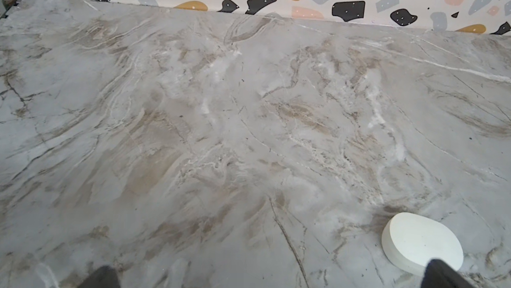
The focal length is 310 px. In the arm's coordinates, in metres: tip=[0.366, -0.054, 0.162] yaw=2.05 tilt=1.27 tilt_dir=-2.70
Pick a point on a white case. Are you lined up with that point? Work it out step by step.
White case: pixel (420, 242)
Where the gripper would land if it went straight down: below the image
Error right in the image ~ 0.140 m
Error up in the image ~ 0.074 m
Image right, in the arm's axes = (cos(yaw), sin(yaw)) = (cos(2.05), sin(2.05)) = (-0.461, 0.887)
Image up, in the arm's axes = (-sin(yaw), cos(yaw)) = (-0.887, -0.461)
Move = error right * image right + error up * image up = 0.140 * (-0.461, 0.887) + 0.074 * (-0.887, -0.461) = (-0.130, 0.090) m
Target = tip + move = (0.366, -0.054) + (-0.130, 0.090) = (0.236, 0.036) m
Length of the move = sqrt((-0.130)**2 + 0.090**2) = 0.158 m
Lined up (within 0.02 m)? 0.158 >= 0.02, so no
